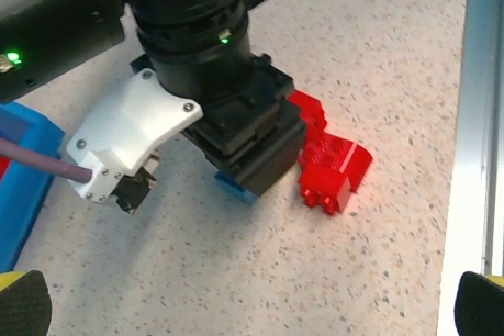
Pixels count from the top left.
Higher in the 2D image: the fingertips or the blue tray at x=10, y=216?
The blue tray at x=10, y=216
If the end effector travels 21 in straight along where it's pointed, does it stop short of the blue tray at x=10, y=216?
No
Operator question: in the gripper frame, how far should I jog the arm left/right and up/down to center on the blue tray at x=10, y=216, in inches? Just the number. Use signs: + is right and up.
-8.0, -5.8
